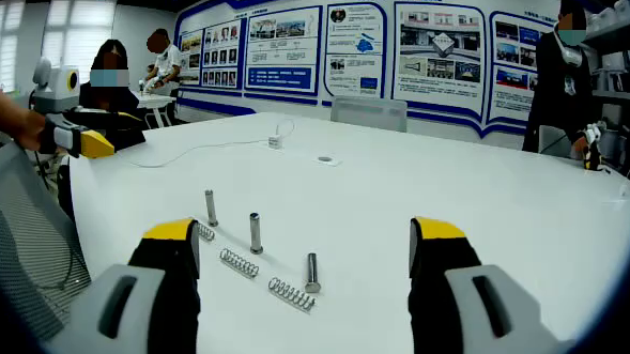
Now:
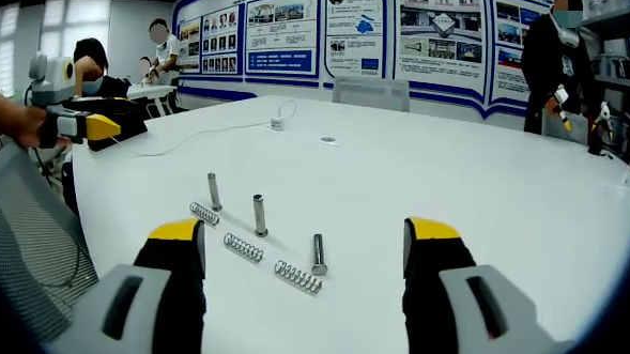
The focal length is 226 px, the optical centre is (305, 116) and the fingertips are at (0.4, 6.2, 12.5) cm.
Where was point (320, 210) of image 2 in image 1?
[314, 228]
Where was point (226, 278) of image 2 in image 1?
[222, 292]
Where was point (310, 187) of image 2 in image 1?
[306, 206]
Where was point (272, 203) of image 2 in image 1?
[268, 221]
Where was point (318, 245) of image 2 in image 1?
[312, 264]
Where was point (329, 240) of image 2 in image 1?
[322, 259]
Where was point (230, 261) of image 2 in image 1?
[226, 275]
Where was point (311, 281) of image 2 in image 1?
[304, 299]
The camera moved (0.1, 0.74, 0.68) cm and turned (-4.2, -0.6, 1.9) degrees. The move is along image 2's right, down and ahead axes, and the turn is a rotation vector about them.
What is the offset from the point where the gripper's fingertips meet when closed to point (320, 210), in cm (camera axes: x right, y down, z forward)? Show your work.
Match in image 1: (314, 228)
Lens distortion: small
Corrected for the turn = (314, 228) rotated by (4.2, 0.6, -1.9) degrees = (319, 208)
Shift in y = 208 − 210 = -2 px, too small to triangulate
Depth ≈ 31.1 cm
Right of the camera ≈ 2.1 cm
Down from the camera ≈ 13.8 cm
Offset = (right, down, depth) − fingertips = (2.1, 13.8, 31.1) − (0.4, 6.2, 12.5) = (1.7, 7.6, 18.6) cm
If I closed now, would that point be between the fingertips? no
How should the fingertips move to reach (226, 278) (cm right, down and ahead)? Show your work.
Match in image 1: (222, 292)
Lens distortion: too large to triangulate
Depth ≈ 17.8 cm
Right of the camera ≈ -8.2 cm
Down from the camera ≈ 16.8 cm
Offset = (right, down, depth) − fingertips = (-8.2, 16.8, 17.8) − (0.4, 6.2, 12.5) = (-8.6, 10.6, 5.3) cm
If I closed now, would that point be between the fingertips? no
